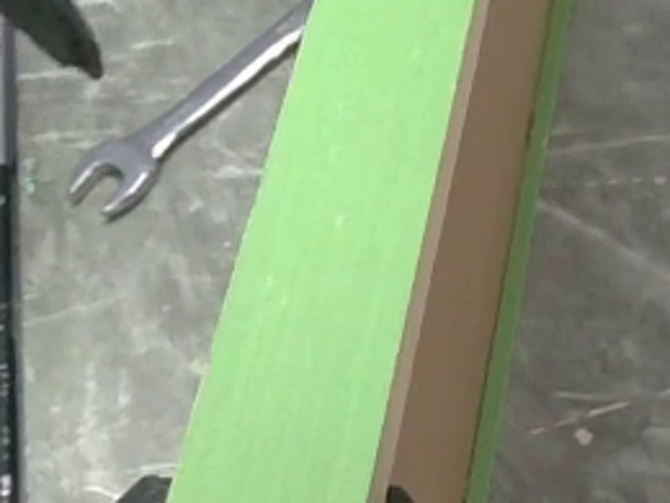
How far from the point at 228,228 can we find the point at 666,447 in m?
0.247

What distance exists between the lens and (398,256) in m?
0.131

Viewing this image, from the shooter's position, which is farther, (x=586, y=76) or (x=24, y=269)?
(x=24, y=269)

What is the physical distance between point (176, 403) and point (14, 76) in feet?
0.911

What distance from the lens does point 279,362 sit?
123mm

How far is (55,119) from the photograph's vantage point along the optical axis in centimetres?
66.3

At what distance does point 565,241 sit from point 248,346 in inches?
15.62

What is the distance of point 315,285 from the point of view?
129 mm

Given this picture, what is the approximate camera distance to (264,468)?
11.6 cm

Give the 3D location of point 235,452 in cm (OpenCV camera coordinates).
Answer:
(-1.1, 2.1, 11.8)

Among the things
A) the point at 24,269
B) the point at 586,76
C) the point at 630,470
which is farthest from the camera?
the point at 24,269

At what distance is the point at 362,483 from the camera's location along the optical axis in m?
0.114

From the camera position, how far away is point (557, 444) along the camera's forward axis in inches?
17.85

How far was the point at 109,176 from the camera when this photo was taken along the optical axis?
62.1cm

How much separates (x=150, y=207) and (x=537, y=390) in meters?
0.239

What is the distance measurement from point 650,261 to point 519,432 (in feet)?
0.312

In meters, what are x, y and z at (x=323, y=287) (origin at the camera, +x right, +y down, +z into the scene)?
(-0.001, 0.004, 0.129)

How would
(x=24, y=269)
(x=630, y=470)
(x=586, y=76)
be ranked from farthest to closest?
(x=24, y=269) → (x=586, y=76) → (x=630, y=470)

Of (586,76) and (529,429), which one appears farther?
(586,76)

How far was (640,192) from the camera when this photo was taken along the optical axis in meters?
0.508

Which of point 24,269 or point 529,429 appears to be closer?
point 529,429

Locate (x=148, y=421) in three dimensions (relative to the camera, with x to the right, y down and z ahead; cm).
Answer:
(-8.9, 8.1, 52.4)

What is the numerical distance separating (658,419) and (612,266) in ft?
0.250
